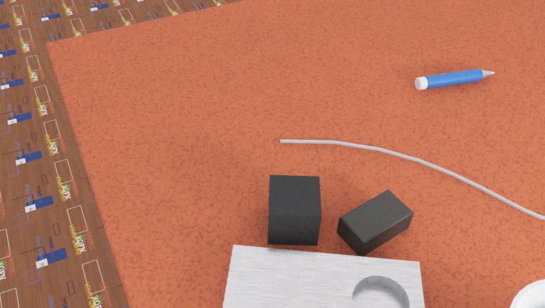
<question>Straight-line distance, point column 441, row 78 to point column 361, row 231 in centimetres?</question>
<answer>26.4 cm.</answer>
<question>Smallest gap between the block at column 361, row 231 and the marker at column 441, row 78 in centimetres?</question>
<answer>18.6 cm.</answer>
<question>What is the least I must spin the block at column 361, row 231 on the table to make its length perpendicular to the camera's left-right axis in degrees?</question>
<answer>53 deg.</answer>
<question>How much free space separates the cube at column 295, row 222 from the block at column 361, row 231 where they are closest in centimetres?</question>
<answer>1.8 cm.</answer>
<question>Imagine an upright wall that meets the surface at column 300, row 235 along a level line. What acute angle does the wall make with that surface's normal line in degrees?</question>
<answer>90 deg.</answer>
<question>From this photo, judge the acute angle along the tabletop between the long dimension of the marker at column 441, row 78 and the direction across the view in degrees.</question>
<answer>15 deg.</answer>
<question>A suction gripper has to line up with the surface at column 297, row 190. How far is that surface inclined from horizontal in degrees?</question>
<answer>0 deg.</answer>
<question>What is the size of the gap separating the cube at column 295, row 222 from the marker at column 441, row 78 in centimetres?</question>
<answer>22.2 cm.</answer>
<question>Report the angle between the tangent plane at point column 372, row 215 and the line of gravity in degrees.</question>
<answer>90 deg.</answer>
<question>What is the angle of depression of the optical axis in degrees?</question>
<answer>45 deg.</answer>
